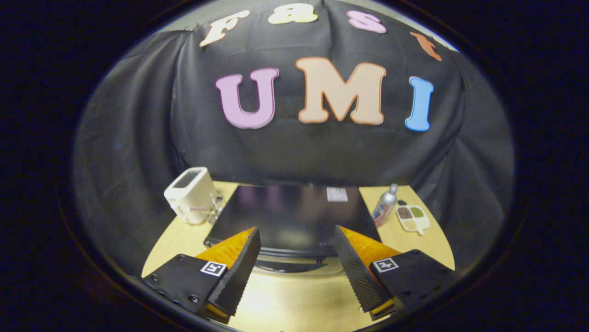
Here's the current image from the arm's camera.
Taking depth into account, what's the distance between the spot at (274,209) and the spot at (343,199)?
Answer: Approximately 0.157 m.
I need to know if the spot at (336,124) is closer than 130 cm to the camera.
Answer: Yes
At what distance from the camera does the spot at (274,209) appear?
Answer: The depth is 0.304 m.
